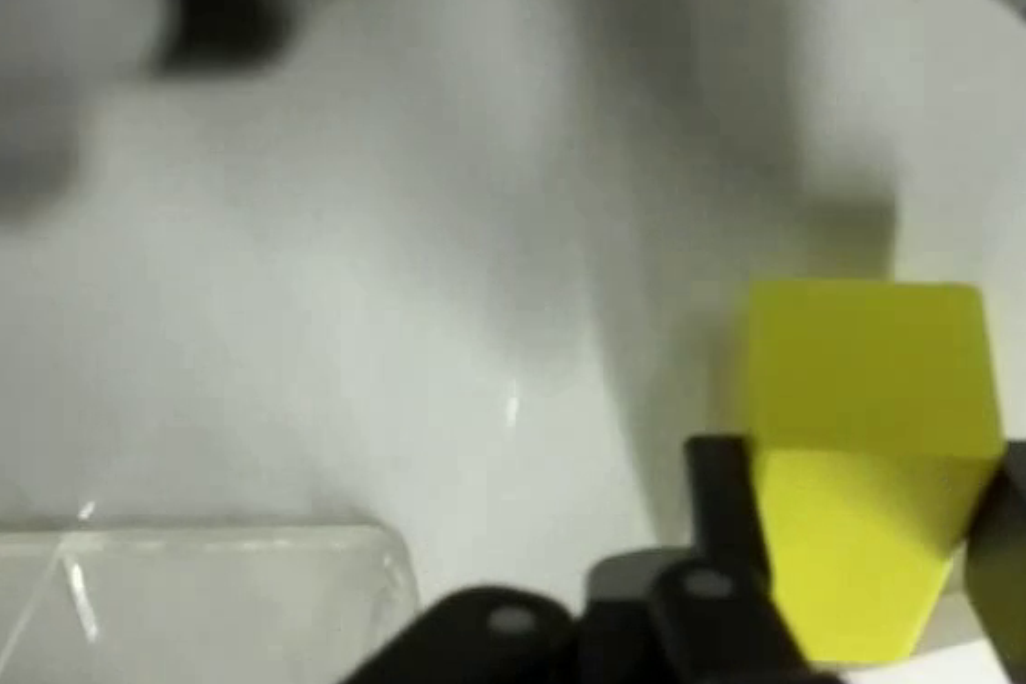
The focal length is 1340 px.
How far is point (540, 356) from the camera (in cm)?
18.9
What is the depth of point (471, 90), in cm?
16.8
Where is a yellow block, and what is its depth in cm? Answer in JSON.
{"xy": [866, 371], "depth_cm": 16.0}
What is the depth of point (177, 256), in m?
0.183
